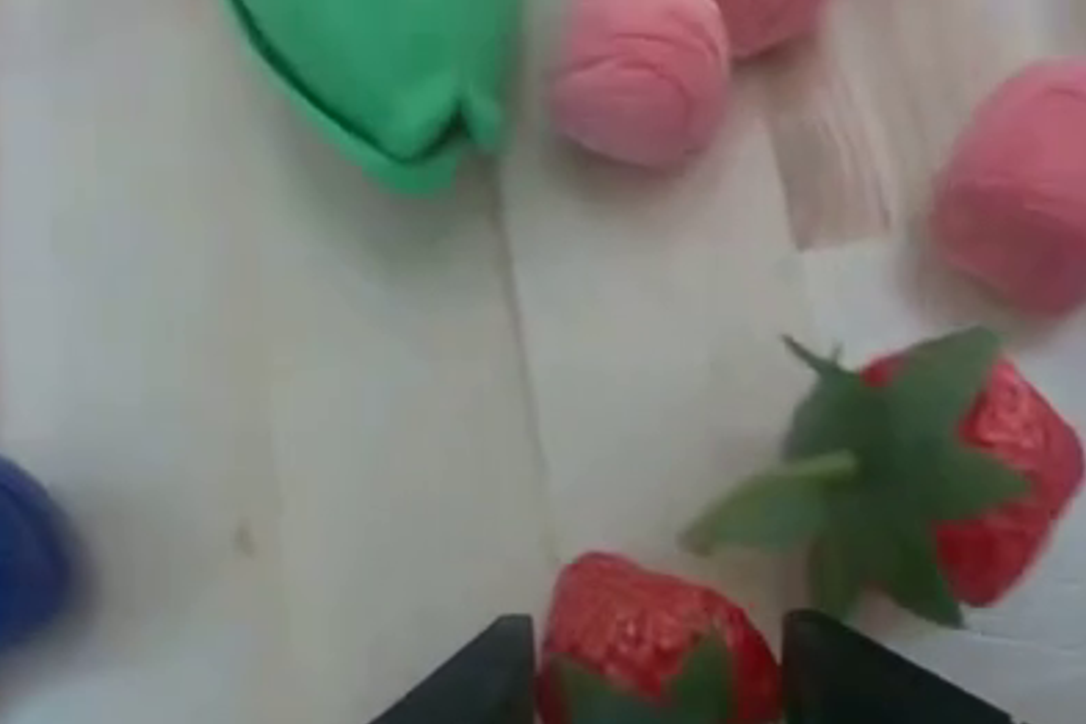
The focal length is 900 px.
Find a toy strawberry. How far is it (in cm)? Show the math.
Pixel: (924, 484)
Edge pixels: (796, 416), (1041, 550)
Span in the image = sqrt((1041 - 796)^2 + (550 - 416)^2) = 279 px
Actual span: about 3.3 cm
Depth = focal length * actual span / span in the image = 900 * 3.3 / 279 = 10.6 cm
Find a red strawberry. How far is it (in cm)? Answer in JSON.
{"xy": [993, 543], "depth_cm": 10.0}
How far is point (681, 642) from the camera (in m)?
0.10
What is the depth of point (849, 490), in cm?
10.7
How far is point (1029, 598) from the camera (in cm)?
12.2
